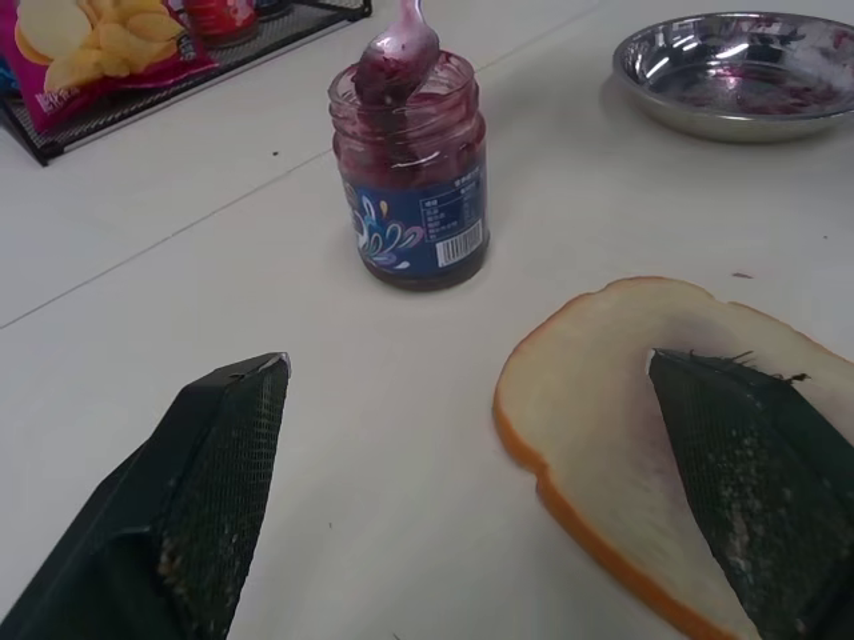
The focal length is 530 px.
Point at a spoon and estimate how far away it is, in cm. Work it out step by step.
Location: (398, 59)
Edges: (374, 39), (427, 78)
Apparent span = sqrt((427 - 374)^2 + (78 - 39)^2) = 66 px
Real span ≈ 2.0 cm
Distance = focal length * real span / apparent span = 530 * 2.0 / 66 = 16.1 cm
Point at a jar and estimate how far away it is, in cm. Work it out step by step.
Location: (410, 159)
Edges: (344, 185), (484, 164)
Apparent span = sqrt((484 - 344)^2 + (185 - 164)^2) = 142 px
Real span ≈ 5.1 cm
Distance = focal length * real span / apparent span = 530 * 5.1 / 142 = 19.0 cm
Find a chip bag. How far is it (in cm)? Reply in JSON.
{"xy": [72, 52], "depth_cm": 34.0}
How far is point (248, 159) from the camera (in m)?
0.317
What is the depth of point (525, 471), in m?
0.162
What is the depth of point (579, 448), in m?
0.151
